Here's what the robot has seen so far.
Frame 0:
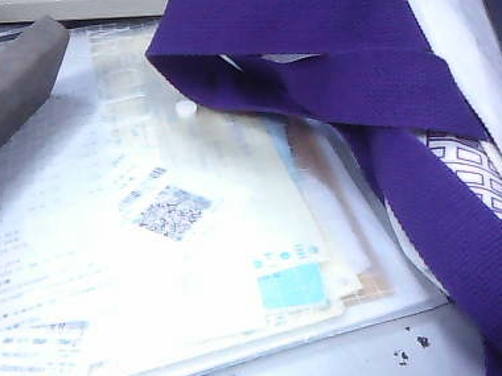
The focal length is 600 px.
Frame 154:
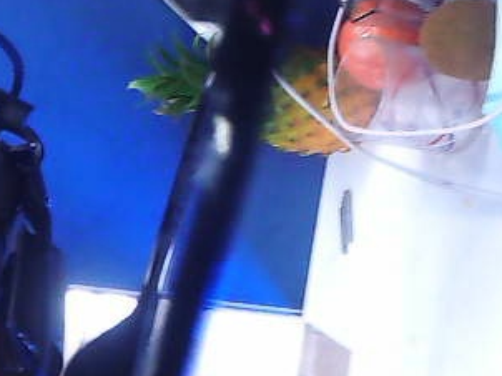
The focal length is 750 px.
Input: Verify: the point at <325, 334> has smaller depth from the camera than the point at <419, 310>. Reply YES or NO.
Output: NO
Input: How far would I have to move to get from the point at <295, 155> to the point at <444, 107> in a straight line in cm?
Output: 24.0 centimetres
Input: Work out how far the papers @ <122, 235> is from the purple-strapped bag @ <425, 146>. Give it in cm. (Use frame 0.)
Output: 13.9 centimetres
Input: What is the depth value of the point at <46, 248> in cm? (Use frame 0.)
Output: 27.5 centimetres
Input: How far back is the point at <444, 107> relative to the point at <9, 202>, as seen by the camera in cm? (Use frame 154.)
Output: 30.4 centimetres
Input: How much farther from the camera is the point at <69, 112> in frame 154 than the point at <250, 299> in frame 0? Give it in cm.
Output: 44.6 centimetres
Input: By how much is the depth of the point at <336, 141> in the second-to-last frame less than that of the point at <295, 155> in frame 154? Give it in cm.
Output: 45.5 centimetres
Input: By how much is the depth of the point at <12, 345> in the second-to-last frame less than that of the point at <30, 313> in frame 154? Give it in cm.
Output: 5.3 centimetres
